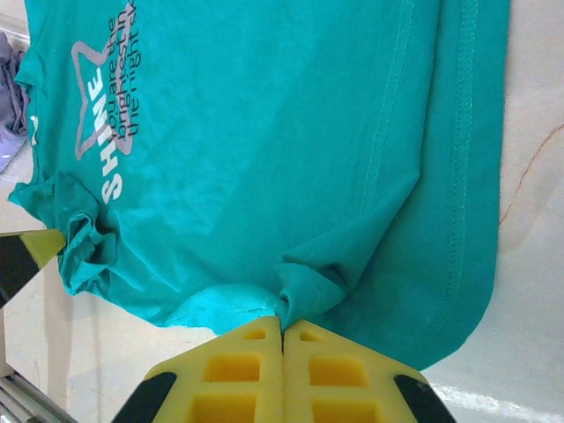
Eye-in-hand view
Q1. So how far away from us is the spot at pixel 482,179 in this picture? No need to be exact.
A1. 14 cm

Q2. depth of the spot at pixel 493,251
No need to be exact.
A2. 14 cm

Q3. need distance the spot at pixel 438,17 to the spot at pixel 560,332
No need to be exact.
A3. 14 cm

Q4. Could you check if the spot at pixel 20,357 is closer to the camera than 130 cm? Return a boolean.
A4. true

